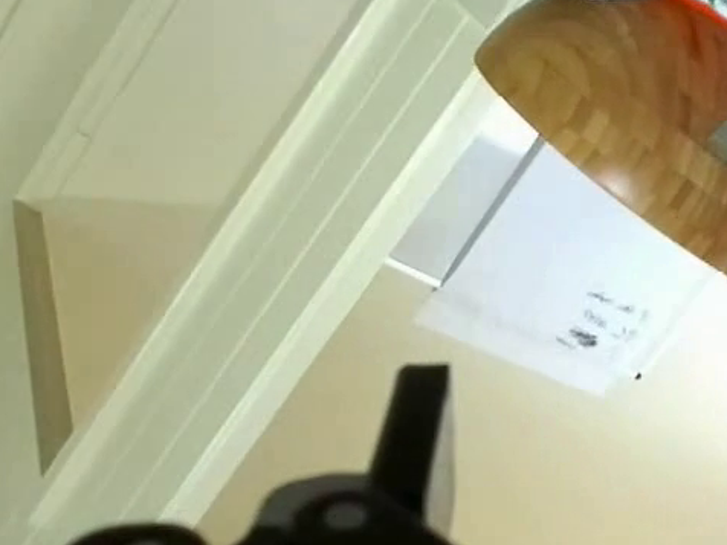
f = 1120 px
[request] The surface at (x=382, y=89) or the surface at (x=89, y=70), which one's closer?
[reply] The surface at (x=382, y=89).
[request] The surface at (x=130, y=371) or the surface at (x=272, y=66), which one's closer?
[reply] The surface at (x=130, y=371).
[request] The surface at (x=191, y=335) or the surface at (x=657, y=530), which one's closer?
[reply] The surface at (x=191, y=335).
